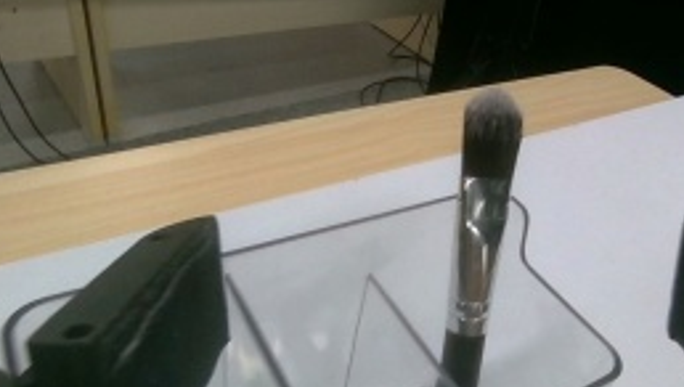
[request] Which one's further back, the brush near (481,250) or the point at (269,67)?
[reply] point at (269,67)
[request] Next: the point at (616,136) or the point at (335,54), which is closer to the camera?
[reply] point at (616,136)
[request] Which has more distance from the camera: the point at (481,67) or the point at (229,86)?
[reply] point at (229,86)
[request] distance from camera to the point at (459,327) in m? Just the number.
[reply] 0.161
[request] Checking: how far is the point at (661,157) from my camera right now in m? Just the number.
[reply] 0.404
